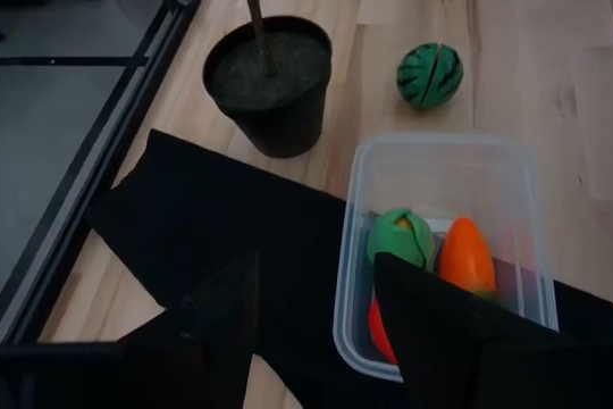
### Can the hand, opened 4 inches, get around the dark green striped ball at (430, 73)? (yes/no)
Yes

